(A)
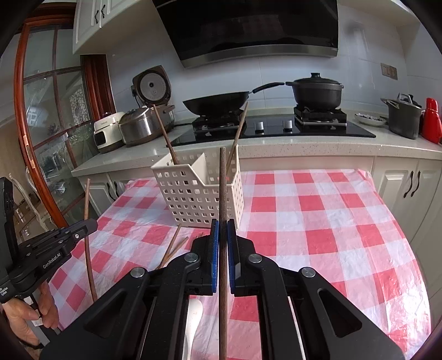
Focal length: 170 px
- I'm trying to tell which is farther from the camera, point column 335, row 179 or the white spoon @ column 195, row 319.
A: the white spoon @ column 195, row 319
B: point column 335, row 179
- B
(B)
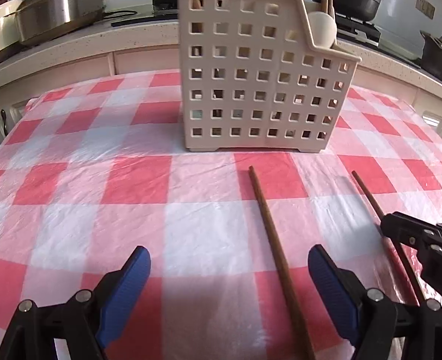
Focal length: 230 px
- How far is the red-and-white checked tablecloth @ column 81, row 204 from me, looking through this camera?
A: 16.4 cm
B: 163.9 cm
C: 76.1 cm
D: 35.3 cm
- A
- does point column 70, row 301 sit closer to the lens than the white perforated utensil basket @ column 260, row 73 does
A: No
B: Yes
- B
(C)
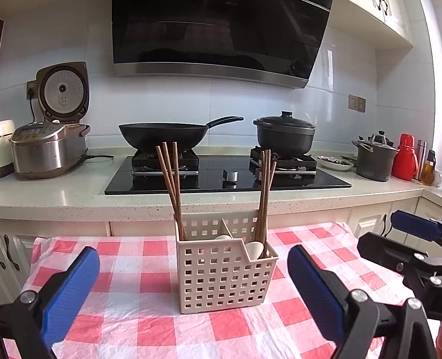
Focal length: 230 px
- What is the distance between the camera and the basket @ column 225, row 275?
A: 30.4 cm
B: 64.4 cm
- A
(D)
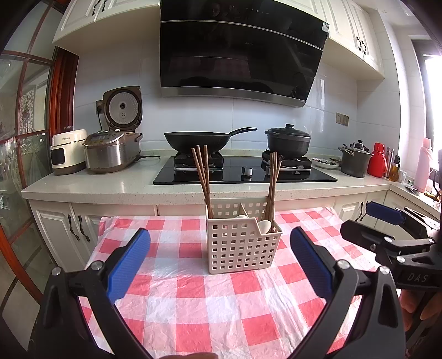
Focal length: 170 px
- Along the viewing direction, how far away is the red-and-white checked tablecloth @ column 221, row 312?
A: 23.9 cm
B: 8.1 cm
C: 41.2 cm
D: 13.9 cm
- A
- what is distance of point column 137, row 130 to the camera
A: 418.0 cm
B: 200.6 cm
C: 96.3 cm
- C
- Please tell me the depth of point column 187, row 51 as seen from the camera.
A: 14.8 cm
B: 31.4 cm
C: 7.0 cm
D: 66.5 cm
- D
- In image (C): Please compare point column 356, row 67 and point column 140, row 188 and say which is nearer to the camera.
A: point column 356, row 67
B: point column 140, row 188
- B
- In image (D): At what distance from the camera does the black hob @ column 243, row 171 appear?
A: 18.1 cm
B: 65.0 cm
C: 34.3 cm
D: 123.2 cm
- B
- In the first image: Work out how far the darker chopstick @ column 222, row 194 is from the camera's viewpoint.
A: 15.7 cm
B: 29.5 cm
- A
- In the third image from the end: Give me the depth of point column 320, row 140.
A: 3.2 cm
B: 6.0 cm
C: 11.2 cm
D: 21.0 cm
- D
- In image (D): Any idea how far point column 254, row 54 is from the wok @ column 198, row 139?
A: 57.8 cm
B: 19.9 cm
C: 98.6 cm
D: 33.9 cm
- A
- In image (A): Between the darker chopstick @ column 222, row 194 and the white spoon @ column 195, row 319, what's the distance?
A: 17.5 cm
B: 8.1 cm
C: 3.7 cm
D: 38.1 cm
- A
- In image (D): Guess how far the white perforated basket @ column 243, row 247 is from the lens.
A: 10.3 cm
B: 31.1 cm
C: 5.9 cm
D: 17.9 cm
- B
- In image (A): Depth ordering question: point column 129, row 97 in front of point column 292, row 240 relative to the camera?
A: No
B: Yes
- A
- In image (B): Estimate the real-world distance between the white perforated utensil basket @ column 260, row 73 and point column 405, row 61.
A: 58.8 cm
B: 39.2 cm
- A
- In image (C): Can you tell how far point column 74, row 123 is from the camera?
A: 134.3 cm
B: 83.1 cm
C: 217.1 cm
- B
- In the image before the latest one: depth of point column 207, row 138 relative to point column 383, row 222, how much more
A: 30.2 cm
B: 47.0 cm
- A
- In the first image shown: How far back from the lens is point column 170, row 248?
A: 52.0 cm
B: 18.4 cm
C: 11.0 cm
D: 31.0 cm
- D
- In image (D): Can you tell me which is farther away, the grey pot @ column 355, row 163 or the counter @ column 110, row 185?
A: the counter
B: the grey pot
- B
